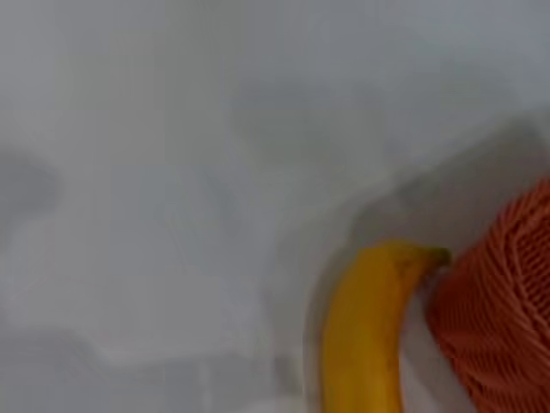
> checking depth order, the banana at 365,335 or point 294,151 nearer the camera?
The banana at 365,335.
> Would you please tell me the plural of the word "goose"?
It's "geese".
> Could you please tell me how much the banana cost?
I'm sorry, but I can't tell its price from a photo.
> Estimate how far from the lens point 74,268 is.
Around 28.7 cm.
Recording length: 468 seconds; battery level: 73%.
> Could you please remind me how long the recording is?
468 seconds.
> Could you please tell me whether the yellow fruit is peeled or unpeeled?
It appears unpeeled.
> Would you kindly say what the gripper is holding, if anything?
Nothing that I can see.
